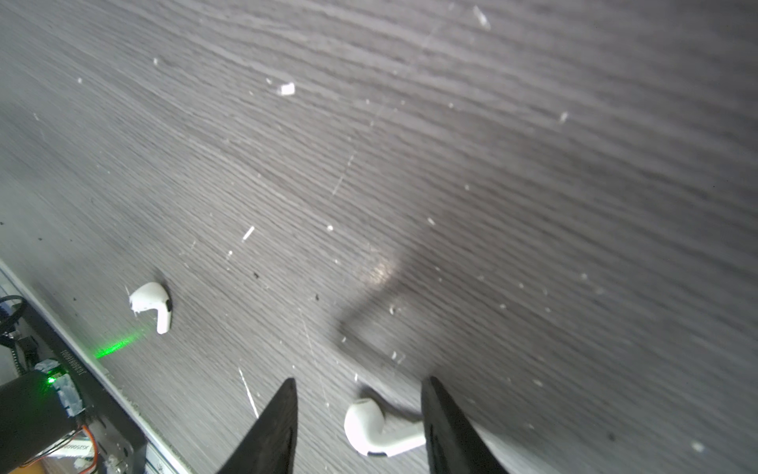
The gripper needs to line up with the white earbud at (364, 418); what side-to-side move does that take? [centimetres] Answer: 0.2 cm to the right
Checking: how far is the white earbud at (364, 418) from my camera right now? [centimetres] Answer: 10.5 cm
